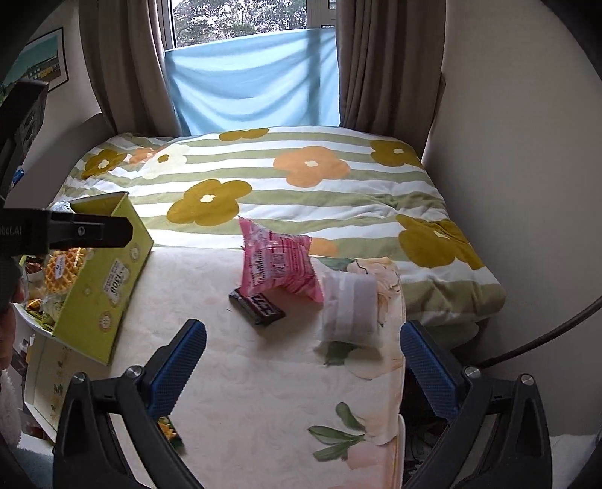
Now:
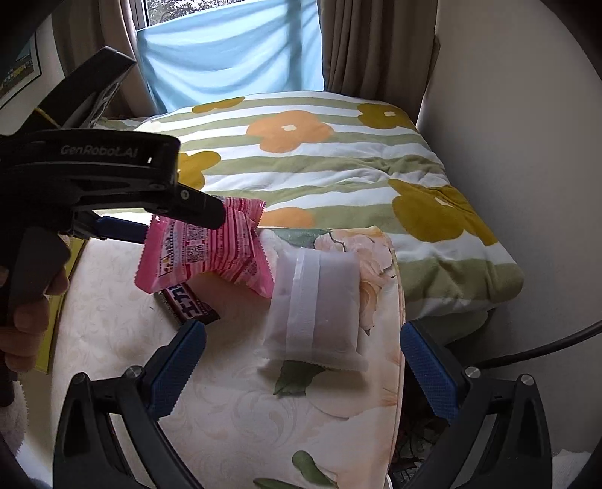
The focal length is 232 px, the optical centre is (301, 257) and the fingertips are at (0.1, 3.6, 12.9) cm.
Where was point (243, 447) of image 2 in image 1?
[302, 402]
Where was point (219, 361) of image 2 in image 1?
[286, 344]
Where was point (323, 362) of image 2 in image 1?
[356, 341]
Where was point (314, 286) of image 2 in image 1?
[351, 294]
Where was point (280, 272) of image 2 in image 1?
[328, 286]
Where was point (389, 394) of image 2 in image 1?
[396, 361]
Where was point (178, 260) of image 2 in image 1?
[268, 276]
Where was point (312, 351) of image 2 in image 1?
[351, 334]
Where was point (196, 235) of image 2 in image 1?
[279, 260]
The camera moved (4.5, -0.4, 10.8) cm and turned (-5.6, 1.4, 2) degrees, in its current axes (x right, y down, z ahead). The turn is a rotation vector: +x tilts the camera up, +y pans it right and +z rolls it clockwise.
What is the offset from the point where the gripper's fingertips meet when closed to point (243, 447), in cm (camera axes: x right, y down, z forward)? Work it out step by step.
Same point in image 1: (302, 402)
Lens distortion: too large to triangulate
Estimated depth ≈ 12.8 cm
Right of the camera ≈ -4.5 cm
Down from the camera ≈ 14.5 cm
From the fingertips = (right, down, depth) - fingertips = (-4.5, 14.5, 12.8) - (0.1, 3.6, 12.9) = (-4.6, 10.9, -0.1) cm
Would the fingertips close on that exact spot? no
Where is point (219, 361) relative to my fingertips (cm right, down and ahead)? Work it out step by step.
Same point in image 1: (286, 344)
Lens distortion: too large to triangulate
Estimated depth ≈ 16.6 cm
Right of the camera ≈ -6.7 cm
Down from the camera ≈ 8.5 cm
From the fingertips = (right, down, depth) - fingertips = (-6.7, 8.5, 16.6) - (0.1, 3.6, 12.9) = (-6.8, 4.9, 3.7) cm
Would the fingertips close on that exact spot? no
